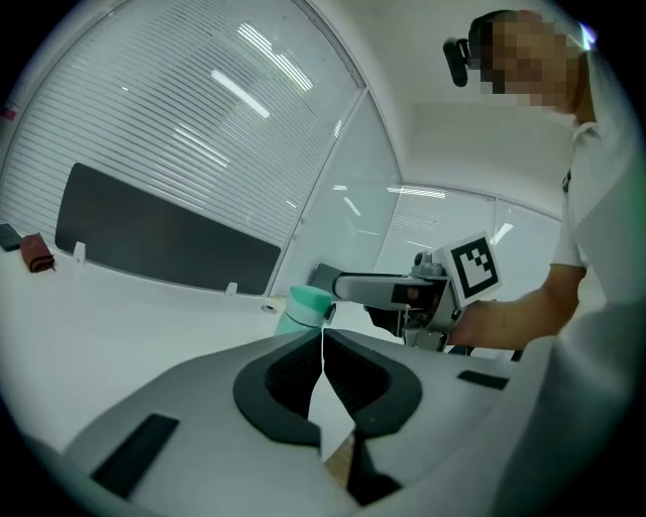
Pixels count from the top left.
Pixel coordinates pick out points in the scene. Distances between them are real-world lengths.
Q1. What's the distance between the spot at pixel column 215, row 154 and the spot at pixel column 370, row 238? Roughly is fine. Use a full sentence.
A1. The distance from the spot at pixel column 215, row 154 to the spot at pixel column 370, row 238 is 134 centimeters.

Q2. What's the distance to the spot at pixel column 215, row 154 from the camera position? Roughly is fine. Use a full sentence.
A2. Looking through the camera, the spot at pixel column 215, row 154 is about 39 centimeters away.

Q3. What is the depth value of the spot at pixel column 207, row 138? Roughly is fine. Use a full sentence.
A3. In this image, the depth of the spot at pixel column 207, row 138 is roughly 35 centimeters.

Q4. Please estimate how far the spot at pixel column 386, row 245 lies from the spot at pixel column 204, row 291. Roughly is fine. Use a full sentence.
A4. The real-world distance between the spot at pixel column 386, row 245 and the spot at pixel column 204, row 291 is approximately 174 centimeters.

